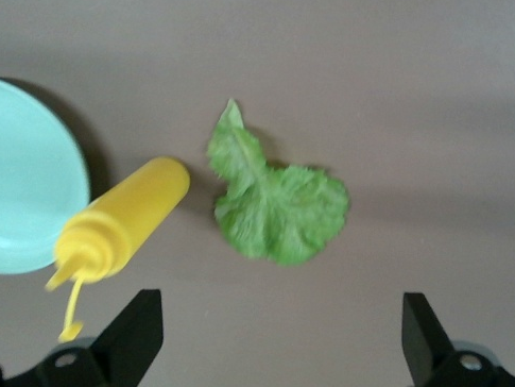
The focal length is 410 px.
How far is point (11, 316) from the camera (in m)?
0.457
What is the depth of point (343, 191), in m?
0.393
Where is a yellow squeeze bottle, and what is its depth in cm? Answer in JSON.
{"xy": [99, 240], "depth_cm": 25.7}
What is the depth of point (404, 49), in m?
0.358
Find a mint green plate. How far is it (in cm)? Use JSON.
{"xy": [28, 165], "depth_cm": 39.7}
